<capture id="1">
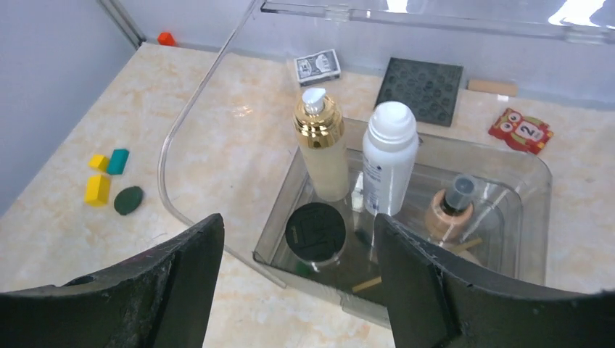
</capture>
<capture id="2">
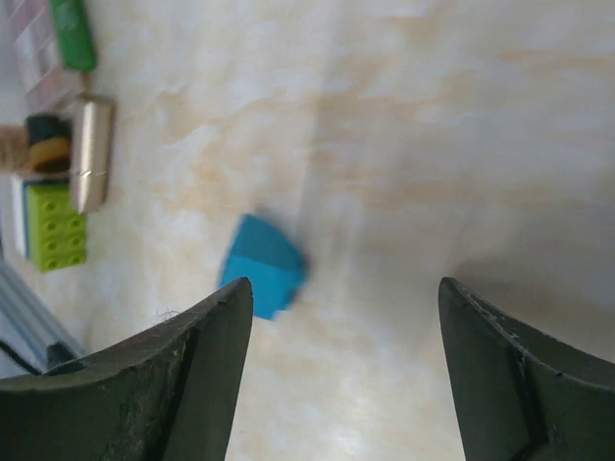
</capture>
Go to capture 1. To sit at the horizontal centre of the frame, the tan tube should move left.
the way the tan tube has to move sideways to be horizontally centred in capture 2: right.
